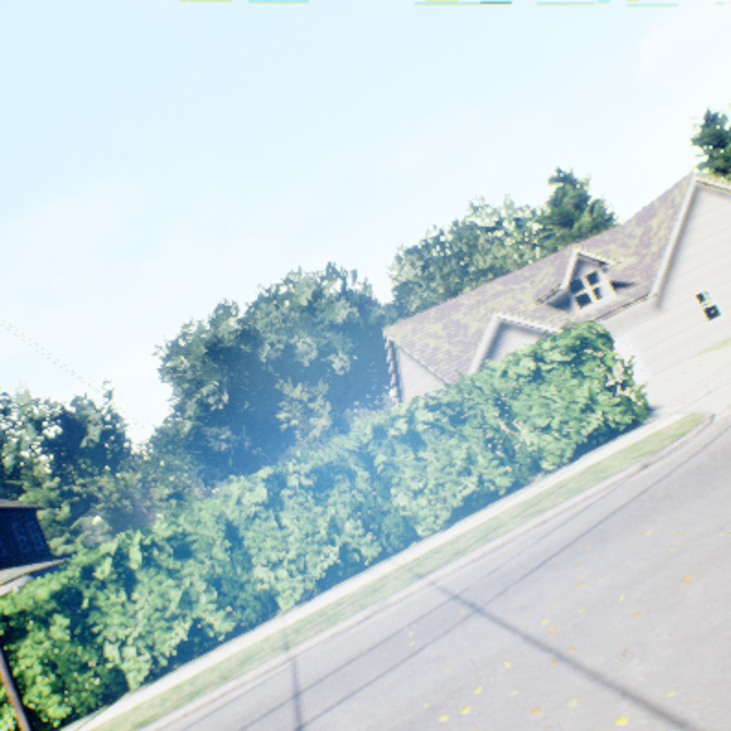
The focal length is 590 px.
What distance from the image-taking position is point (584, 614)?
6.39 metres

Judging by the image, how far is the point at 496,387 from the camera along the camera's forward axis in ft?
49.9

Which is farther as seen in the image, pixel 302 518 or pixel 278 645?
pixel 302 518

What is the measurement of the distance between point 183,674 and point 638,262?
2809 centimetres

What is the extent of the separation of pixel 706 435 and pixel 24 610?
14.5m

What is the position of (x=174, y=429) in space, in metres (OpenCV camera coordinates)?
(-20.06, 6.84, 59.79)

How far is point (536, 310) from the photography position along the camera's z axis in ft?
96.0

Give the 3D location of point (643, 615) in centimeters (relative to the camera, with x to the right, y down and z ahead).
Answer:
(265, 242, 576)

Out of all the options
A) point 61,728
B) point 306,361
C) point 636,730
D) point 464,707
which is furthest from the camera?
point 306,361

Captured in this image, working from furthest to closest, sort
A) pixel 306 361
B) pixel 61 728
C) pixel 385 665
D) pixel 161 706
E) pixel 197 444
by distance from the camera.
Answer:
1. pixel 306 361
2. pixel 197 444
3. pixel 61 728
4. pixel 161 706
5. pixel 385 665

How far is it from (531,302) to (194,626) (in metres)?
22.7

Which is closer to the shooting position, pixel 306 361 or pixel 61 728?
pixel 61 728

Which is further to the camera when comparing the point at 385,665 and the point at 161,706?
the point at 161,706

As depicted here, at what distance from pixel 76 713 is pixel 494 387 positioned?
12.8 metres

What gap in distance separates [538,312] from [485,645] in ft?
78.9

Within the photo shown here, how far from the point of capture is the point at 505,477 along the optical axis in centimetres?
1455

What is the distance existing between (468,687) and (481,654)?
2.26 feet

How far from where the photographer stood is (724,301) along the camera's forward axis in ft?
95.7

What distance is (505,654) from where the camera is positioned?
626cm

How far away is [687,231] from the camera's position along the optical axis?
2971 cm

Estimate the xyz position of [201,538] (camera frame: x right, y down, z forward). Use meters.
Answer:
(-3.77, 3.98, 13.06)

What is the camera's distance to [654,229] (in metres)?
30.7

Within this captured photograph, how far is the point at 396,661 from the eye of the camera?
742cm
